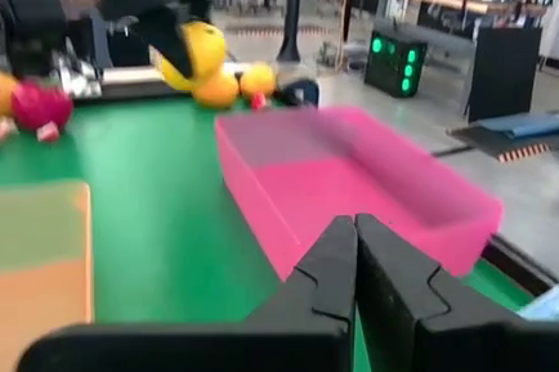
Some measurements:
1. Under 1000 mm from my fingertips to the pink basket at [316, 165]?
Yep.
